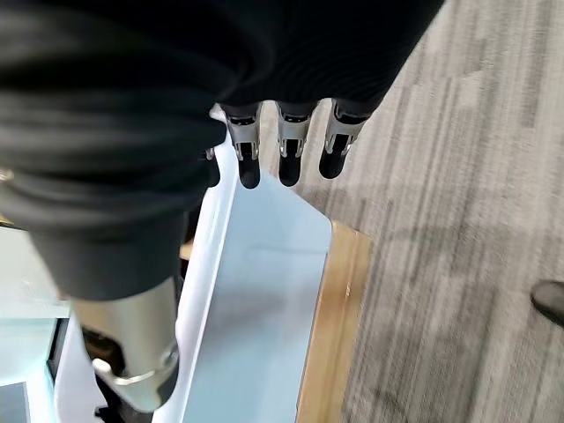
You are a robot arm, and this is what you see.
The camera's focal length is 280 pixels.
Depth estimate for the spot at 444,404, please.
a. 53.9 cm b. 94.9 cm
a. 53.9 cm
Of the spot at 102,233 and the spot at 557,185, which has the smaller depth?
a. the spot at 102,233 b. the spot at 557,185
a. the spot at 102,233
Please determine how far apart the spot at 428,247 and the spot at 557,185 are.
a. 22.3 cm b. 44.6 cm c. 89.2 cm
a. 22.3 cm
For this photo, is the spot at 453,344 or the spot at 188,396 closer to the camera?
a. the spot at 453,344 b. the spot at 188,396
b. the spot at 188,396
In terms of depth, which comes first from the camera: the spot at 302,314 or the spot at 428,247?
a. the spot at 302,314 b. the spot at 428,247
a. the spot at 302,314
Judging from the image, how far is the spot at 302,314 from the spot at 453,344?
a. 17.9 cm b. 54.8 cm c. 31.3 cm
c. 31.3 cm
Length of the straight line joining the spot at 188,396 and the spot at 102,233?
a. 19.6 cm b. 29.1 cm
b. 29.1 cm
